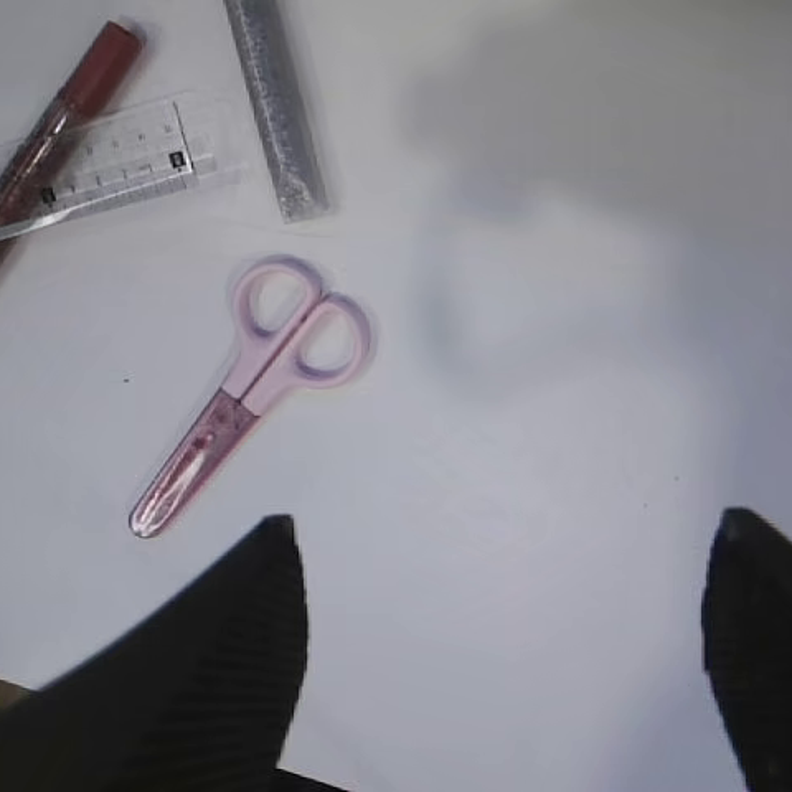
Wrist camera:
For horizontal centring in the image, the pink scissors at (268, 370) has to move to the right.
Best lateral move for the gripper to clear the ruler at (154, 149): right.
The way the pink scissors at (268, 370) must go, vertically in the frame, to land at the ruler at (154, 149) is up.
